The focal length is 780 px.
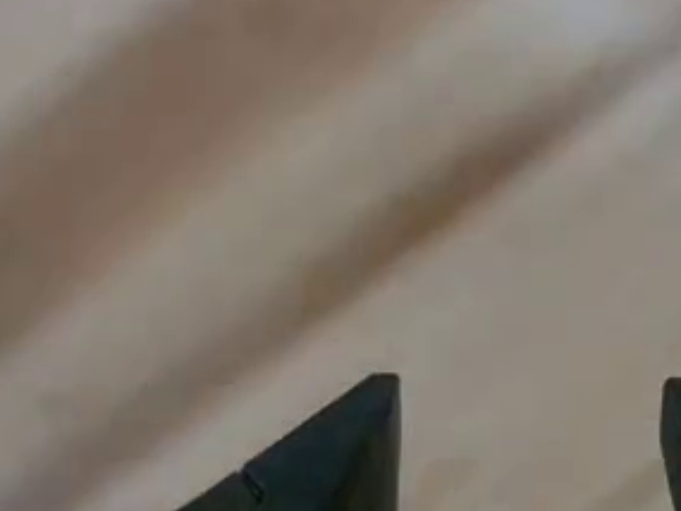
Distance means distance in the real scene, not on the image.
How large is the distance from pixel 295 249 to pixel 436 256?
0.036m

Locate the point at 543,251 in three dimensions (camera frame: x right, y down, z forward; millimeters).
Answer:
(54, -1, 201)

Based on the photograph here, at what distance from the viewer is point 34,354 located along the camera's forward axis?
0.697 feet

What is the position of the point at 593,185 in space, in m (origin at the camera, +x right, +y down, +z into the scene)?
(0.067, -0.019, 0.197)

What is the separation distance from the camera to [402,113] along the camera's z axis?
19.7cm

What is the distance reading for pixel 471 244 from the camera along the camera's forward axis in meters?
0.202

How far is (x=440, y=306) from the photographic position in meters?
0.205

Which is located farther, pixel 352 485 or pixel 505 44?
pixel 505 44

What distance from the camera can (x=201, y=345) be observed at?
21.0 cm

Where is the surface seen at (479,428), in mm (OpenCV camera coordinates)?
(39, 48, 210)

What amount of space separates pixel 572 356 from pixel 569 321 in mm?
10

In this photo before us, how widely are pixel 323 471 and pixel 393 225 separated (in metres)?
0.132

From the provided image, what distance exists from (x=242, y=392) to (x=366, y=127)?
3.05 inches

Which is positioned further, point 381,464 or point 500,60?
point 500,60

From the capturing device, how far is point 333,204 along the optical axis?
20.2 cm

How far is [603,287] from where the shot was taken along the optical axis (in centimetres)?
20.2

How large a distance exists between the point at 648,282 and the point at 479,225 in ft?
0.162

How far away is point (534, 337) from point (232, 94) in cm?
10.0

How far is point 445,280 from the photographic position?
20.3 cm

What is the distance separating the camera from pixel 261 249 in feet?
0.672
